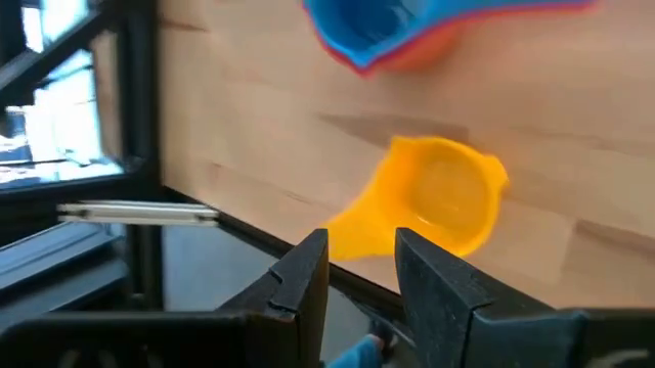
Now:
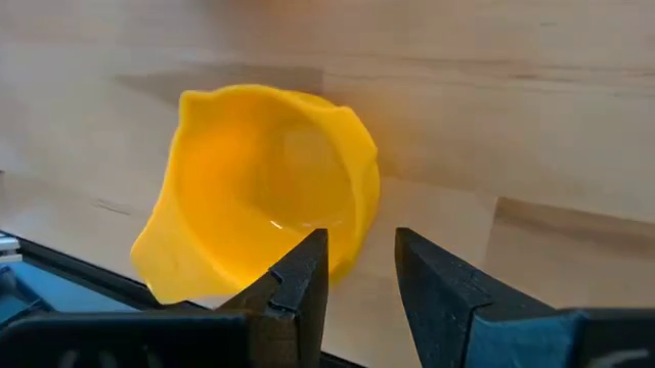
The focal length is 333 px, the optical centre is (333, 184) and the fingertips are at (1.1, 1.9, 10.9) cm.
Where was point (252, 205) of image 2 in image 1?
[410, 205]
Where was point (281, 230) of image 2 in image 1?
[427, 224]
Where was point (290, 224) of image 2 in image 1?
[430, 220]
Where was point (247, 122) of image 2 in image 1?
[420, 155]
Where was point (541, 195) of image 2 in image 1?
[609, 221]
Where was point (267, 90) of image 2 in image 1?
[446, 141]
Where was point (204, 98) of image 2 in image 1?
[408, 143]
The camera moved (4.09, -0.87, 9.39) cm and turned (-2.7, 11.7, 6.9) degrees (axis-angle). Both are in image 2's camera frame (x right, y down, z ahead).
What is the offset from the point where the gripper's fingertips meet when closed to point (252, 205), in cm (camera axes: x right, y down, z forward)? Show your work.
In image 1: (410, 205)
Lens distortion: small
With the camera's turn undone = (410, 205) rotated by (2.7, -11.7, -6.9) degrees = (342, 184)
Shift in x = 342 − 252 = 90 px
Pixels from centre = 342 − 333 = 9 px
Depth = (focal length × move right − pixels from centre × move ahead) ÷ shift = (333 × 4.09 − 9 × 9.39) ÷ 90 = (1361.97 − 84.51) ÷ 90 = 1277.46 ÷ 90 = 14.2 cm
Right of the camera = (x − centre x) × depth ÷ focal length = (252 − 333) × 14.2 ÷ 333 = -3.5 cm
Down from the camera = (y − centre y) × depth ÷ focal length = (205 − 184) × 14.2 ÷ 333 = 0.9 cm
Offset = (right, down, depth) − fingertips = (-3.5, 0.9, 14.2) − (1.1, 1.9, 10.9) = (-4.6, -1.0, 3.3) cm
If I closed now, would that point be between the fingertips? no
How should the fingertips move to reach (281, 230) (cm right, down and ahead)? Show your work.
In image 1: (427, 224)
Lens distortion: small
With the camera's turn undone = (427, 224) rotated by (2.7, -11.7, -6.9) degrees = (360, 200)
Shift in x = 360 − 281 = 79 px
Pixels from centre = 360 − 333 = 27 px
Depth = (focal length × move right − pixels from centre × move ahead) ÷ shift = (333 × 4.09 − 27 × 9.39) ÷ 79 = (1361.97 − 253.53) ÷ 79 = 1108.44 ÷ 79 = 14.0 cm
Right of the camera = (x − centre x) × depth ÷ focal length = (281 − 333) × 14.0 ÷ 333 = -2.2 cm
Down from the camera = (y − centre y) × depth ÷ focal length = (230 − 184) × 14.0 ÷ 333 = 1.9 cm
Offset = (right, down, depth) − fingertips = (-2.2, 1.9, 14.0) − (1.1, 1.9, 10.9) = (-3.3, 0.0, 3.1) cm
If I closed now, would that point be between the fingertips? no
